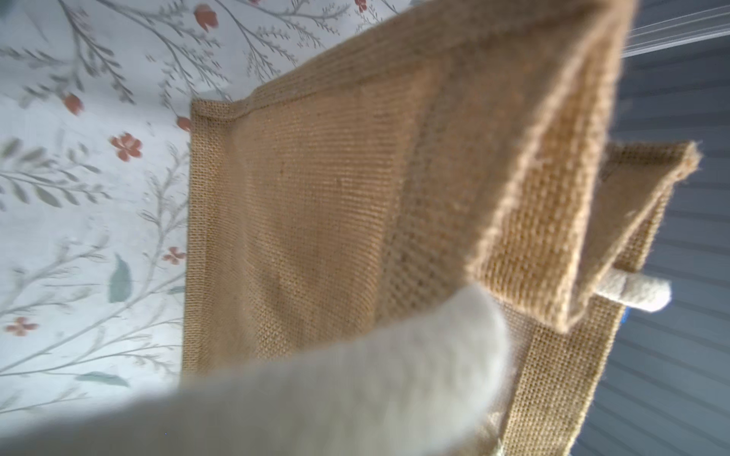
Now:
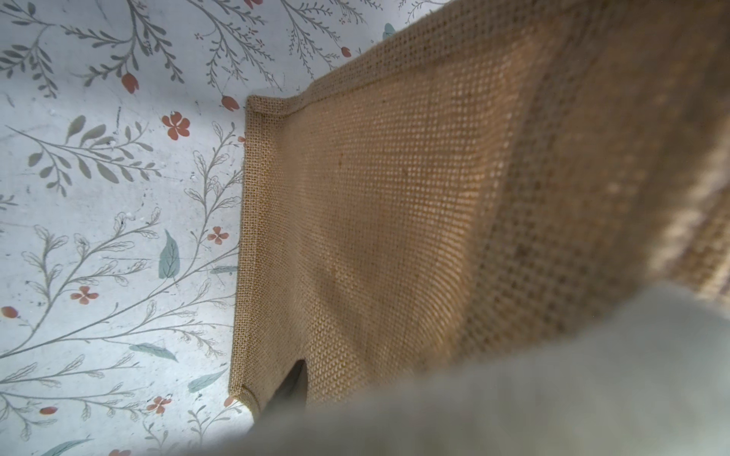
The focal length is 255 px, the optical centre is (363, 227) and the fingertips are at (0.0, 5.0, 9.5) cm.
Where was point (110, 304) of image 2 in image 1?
[53, 334]
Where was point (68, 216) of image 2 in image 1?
[3, 243]
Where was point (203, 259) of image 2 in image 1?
[159, 281]
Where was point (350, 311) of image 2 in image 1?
[293, 317]
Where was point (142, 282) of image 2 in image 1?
[90, 308]
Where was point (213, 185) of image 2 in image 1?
[168, 206]
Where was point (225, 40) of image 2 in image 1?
[179, 61]
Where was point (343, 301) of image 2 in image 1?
[287, 307]
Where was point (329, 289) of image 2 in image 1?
[274, 296]
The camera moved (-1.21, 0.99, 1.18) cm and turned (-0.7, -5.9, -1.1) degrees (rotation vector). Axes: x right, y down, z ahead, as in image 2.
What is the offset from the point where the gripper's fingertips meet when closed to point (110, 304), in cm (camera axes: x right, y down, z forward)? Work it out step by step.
Same point in image 1: (53, 334)
Lens distortion: small, but non-square pixels can throw off triangulation
Estimated depth ~ 18.5 cm
Right of the camera ~ -18.4 cm
Down from the camera ~ 5.3 cm
From the fingertips = (right, down, depth) - fingertips = (-18.4, 5.3, 18.5) - (0.0, 5.0, 9.5) = (-18.4, 0.3, 9.0) cm
Between the fingers? no
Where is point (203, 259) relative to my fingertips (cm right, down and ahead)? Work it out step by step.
Same point in image 1: (159, 281)
Lens distortion: small, but non-square pixels can throw off triangulation
Estimated depth ~ 21.0 cm
Right of the camera = (x - centre x) * depth / focal length = (203 - 363) * 21.0 / 255 = -13.2 cm
Down from the camera = (y - centre y) * depth / focal length = (259 - 227) * 21.0 / 255 = 2.6 cm
From the fingertips = (right, down, depth) - fingertips = (-13.2, 2.6, 21.0) - (0.0, 5.0, 9.5) = (-13.2, -2.4, 11.5) cm
Between the fingers? no
